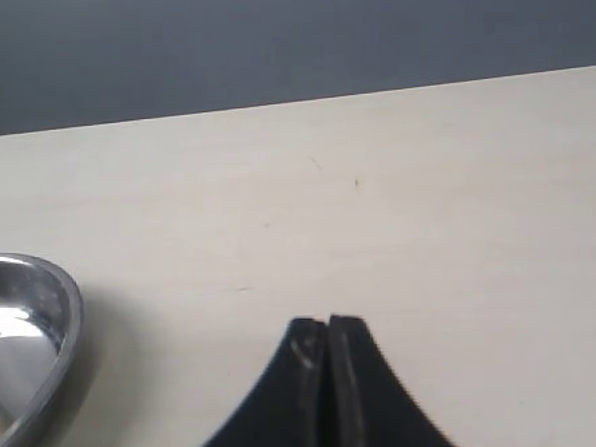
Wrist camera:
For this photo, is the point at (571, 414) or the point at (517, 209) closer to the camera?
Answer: The point at (571, 414)
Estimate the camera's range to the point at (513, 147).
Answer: ~47.9 cm
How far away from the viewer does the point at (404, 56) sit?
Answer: ~83.3 cm
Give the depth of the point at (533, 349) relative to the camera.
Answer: ~32.6 cm
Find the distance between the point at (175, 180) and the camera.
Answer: ~53.3 cm
